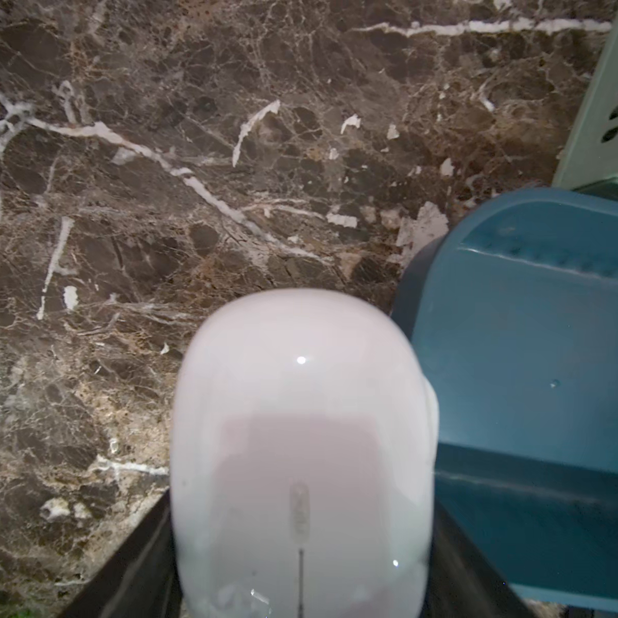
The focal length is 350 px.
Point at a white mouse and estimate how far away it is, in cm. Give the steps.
Pixel: (307, 417)
Edge pixels: (171, 453), (435, 453)
Size in the image = 435 − 171 = 264 px
Real size ≈ 5.8 cm
Distance = focal length × real size / size in the image = 350 × 5.8 / 264 = 7.7 cm
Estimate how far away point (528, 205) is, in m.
0.141
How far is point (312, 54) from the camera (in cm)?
19.3
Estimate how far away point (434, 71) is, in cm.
19.8
